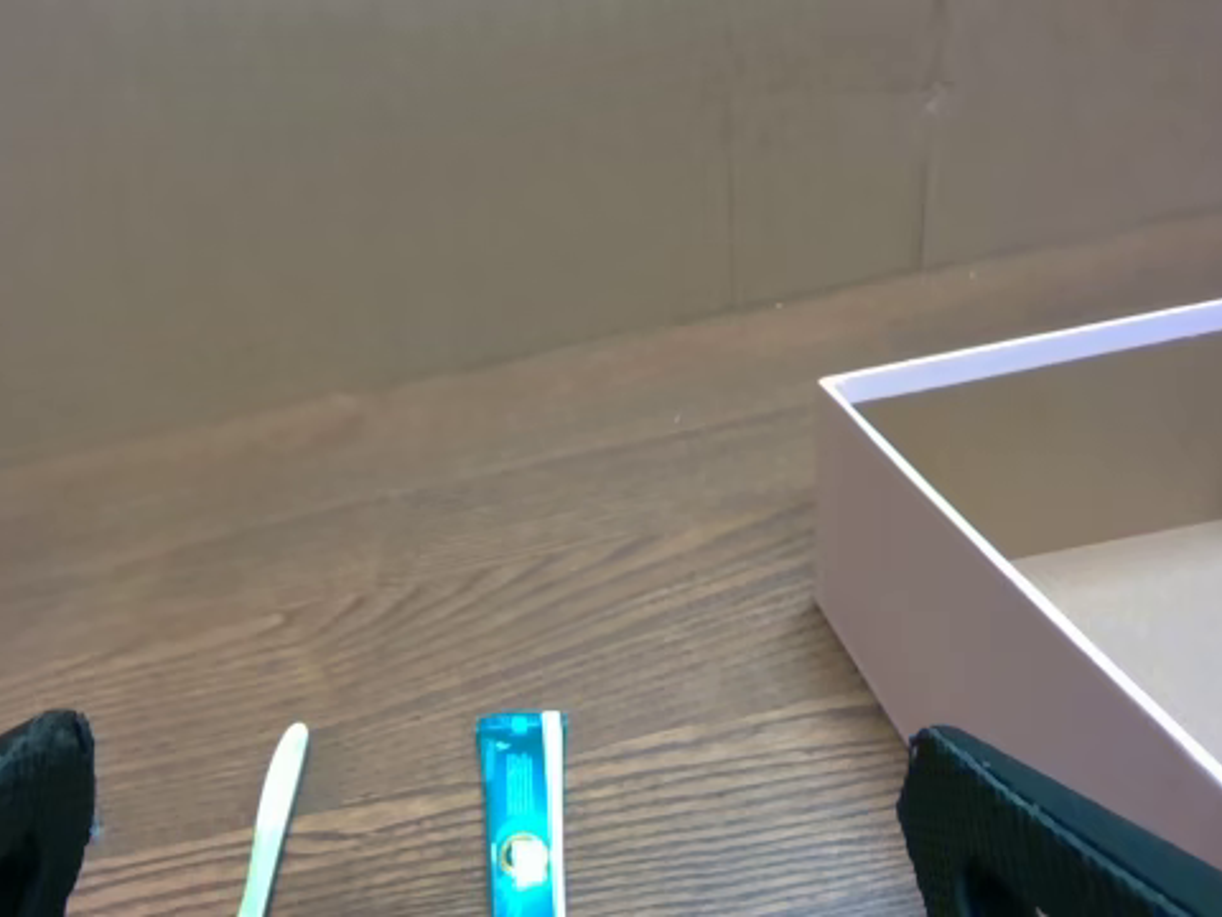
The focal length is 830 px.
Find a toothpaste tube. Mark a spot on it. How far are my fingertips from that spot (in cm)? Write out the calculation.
Where the fingertips would meet: at (495, 753), depth ≈ 9.5 cm
Toothpaste tube: at (520, 737), depth ≈ 30.0 cm
Ahead = object depth - fingertip depth = 30.0 - 9.5 = 20.5 cm
Right of the fingertips ≈ 0.7 cm
Down from the fingertips ≈ 6.7 cm
Total distance = sqrt(ahead^2 + right^2 + down^2) = sqrt(20.5^2 + 0.7^2 + 6.7^2) = 21.6 cm
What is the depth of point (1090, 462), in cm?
32.0
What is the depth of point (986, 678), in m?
0.214
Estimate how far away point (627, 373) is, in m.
0.557
